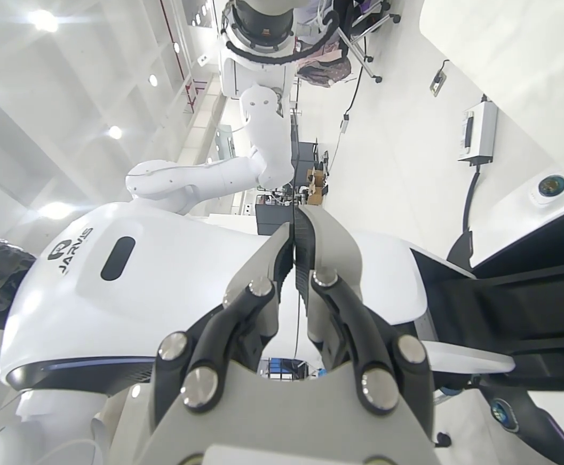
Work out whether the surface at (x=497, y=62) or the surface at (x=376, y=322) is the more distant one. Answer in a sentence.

The surface at (x=497, y=62), it's more distant.

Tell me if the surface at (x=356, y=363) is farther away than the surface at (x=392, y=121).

No.

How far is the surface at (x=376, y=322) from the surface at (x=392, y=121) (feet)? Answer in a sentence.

They're about 7.8 feet apart.

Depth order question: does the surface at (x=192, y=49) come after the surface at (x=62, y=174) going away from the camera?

Yes.

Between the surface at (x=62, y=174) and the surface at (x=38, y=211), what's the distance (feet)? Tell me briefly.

roughly 2.1 feet

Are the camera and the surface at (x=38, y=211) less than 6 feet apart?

No.

